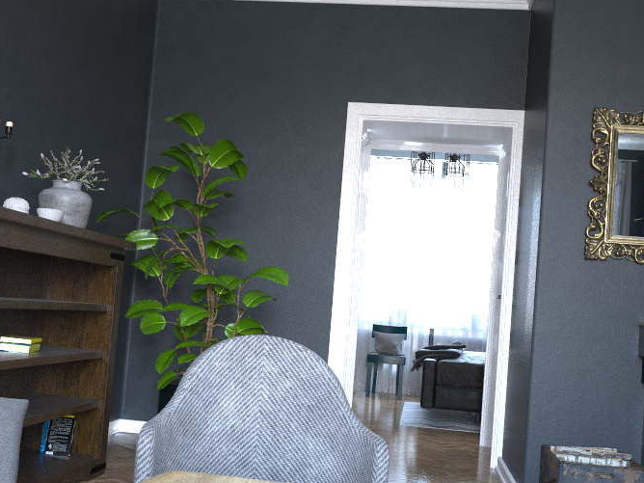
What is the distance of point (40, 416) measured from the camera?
140 inches

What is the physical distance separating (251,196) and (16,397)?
2.18 meters

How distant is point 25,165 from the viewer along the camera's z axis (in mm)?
4127

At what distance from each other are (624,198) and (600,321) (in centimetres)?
63

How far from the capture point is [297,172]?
5670 millimetres

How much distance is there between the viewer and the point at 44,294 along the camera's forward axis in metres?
4.32

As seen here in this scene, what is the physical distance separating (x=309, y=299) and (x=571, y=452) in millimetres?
2160

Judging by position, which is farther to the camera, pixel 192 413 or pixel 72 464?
pixel 72 464

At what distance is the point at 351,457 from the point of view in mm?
2310

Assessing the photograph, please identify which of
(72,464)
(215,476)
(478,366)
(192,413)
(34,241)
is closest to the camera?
(215,476)

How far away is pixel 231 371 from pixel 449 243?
306 inches

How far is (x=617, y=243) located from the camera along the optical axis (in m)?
4.25

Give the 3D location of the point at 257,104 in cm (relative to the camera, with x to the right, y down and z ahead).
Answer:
(-43, -91, 574)

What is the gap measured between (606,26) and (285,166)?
2.21 metres

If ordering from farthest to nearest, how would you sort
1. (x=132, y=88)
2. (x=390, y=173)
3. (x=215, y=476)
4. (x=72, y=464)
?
(x=390, y=173) → (x=132, y=88) → (x=72, y=464) → (x=215, y=476)

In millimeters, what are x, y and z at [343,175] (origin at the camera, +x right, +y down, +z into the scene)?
(141, -427, 5595)

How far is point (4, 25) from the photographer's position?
152 inches

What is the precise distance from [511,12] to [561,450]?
2.97m

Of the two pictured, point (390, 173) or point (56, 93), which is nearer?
point (56, 93)

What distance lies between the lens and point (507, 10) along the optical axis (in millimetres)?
5608

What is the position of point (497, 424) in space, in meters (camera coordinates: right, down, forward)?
(1.10, 1.15, 5.34)

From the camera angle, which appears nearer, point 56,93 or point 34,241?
point 34,241

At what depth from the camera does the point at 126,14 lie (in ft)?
17.5
